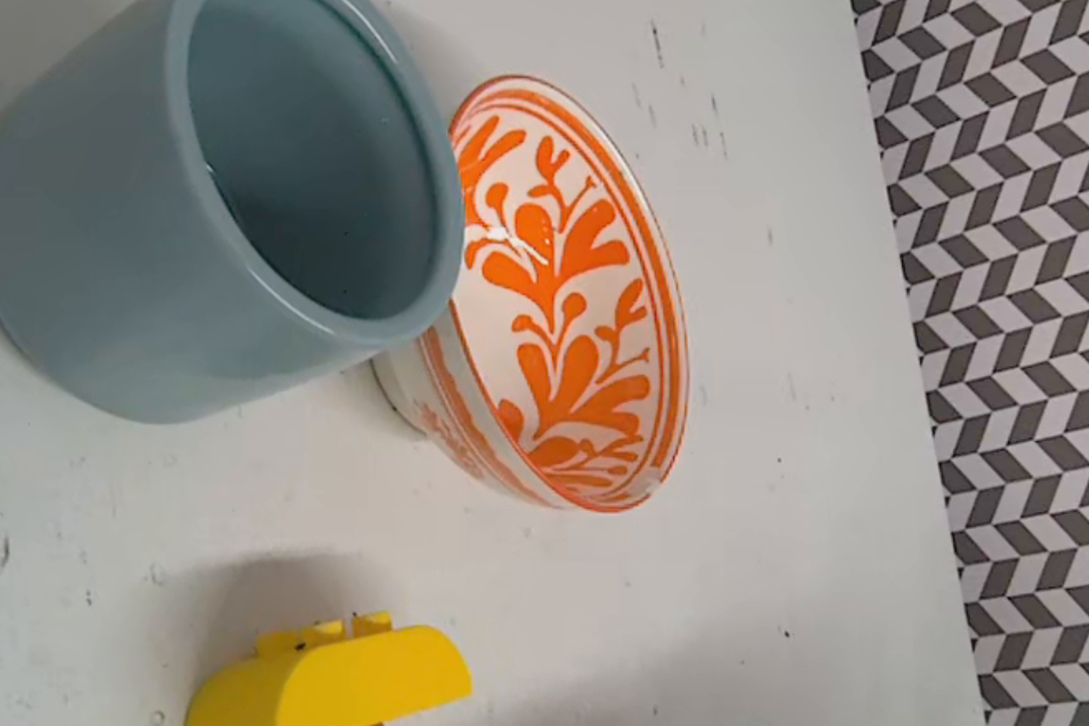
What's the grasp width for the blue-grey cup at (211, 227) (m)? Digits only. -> 0.101
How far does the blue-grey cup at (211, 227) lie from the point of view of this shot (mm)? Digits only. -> 196
